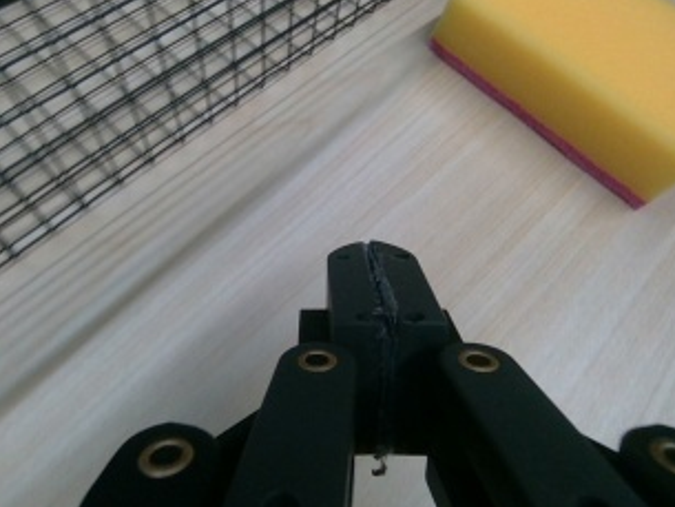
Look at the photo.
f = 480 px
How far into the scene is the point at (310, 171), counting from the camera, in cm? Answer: about 17.9 cm
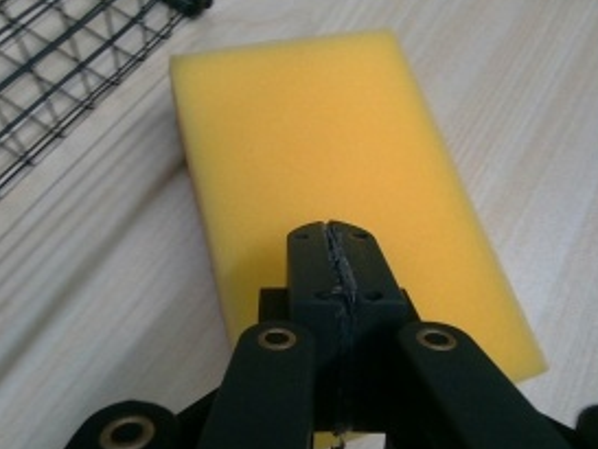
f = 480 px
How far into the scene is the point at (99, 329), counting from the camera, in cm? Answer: about 12.9 cm
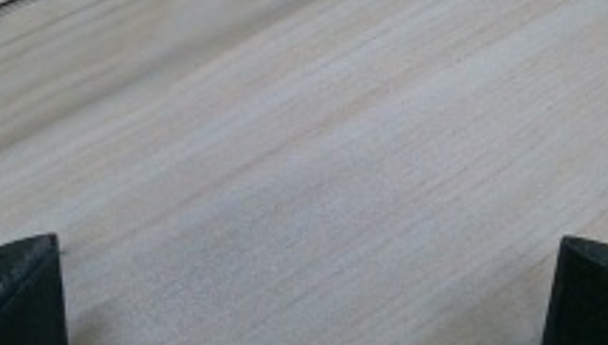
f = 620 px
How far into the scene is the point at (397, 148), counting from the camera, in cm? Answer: about 13.1 cm
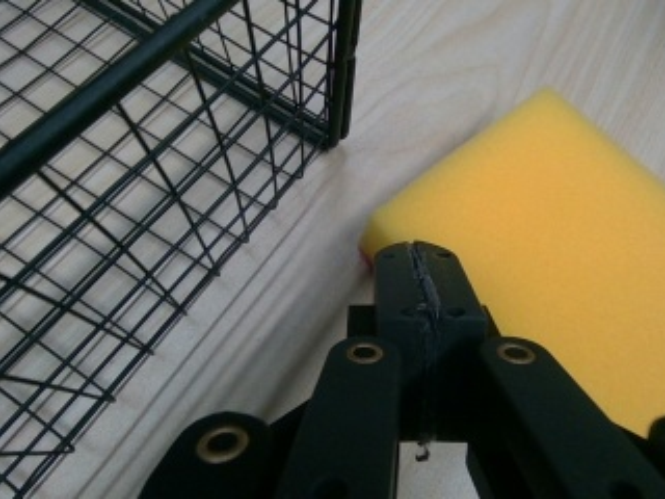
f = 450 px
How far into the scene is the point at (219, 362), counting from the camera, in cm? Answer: about 12.4 cm
